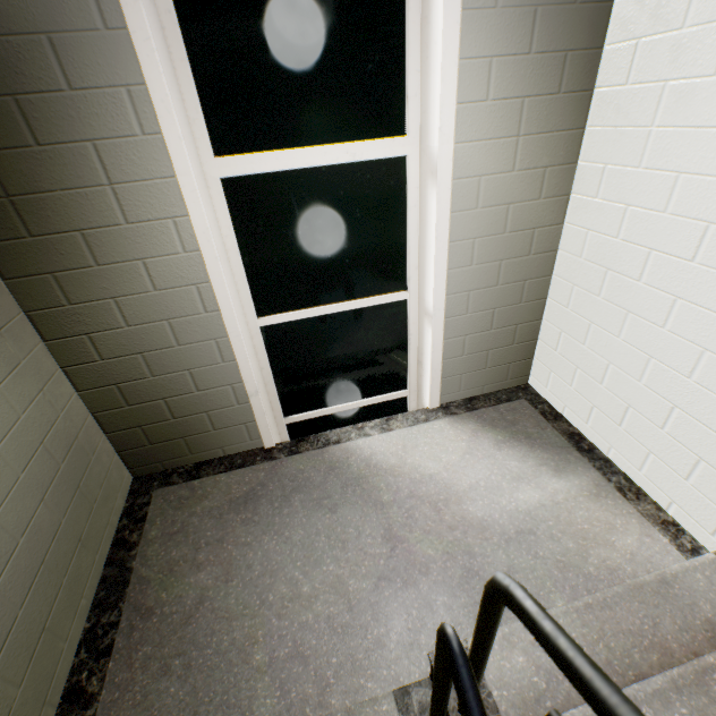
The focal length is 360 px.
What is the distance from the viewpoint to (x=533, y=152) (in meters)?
1.96

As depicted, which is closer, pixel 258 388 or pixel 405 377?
pixel 258 388

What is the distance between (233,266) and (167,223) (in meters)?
0.41

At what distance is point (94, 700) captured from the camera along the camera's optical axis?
1499 millimetres

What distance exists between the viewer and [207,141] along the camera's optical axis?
1.72m

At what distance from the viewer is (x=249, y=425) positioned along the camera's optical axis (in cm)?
247

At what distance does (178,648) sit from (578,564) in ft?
6.28

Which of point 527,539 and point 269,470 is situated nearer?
point 527,539

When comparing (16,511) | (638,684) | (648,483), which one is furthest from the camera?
(648,483)

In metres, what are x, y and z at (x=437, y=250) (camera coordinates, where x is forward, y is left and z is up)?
(2.11, -0.46, 0.62)

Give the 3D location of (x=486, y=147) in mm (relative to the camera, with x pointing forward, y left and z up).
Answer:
(1893, -669, 1097)

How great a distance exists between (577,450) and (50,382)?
307 centimetres

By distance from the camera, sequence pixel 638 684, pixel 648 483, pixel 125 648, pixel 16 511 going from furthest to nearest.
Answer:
1. pixel 648 483
2. pixel 125 648
3. pixel 16 511
4. pixel 638 684

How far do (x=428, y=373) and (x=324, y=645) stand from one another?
168 centimetres

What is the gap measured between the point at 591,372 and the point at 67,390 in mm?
3057

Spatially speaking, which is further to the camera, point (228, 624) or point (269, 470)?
point (269, 470)

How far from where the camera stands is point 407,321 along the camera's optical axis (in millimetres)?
2563

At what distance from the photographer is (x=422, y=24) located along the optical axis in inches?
66.0

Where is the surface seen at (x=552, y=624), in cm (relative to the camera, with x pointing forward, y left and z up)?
(59, -32, -44)

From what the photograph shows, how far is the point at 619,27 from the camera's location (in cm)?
169

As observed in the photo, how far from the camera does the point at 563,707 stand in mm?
1245

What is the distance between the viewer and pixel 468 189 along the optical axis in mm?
1986

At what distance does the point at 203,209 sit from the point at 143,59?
1.81 feet
